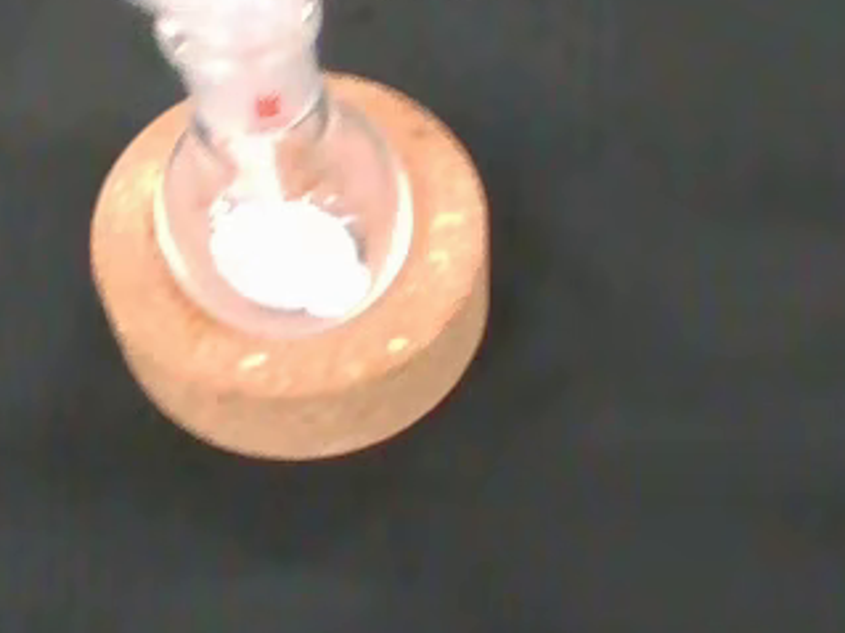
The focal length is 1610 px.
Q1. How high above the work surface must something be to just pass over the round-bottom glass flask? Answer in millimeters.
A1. The top of the round-bottom glass flask is 101 mm above the work surface.

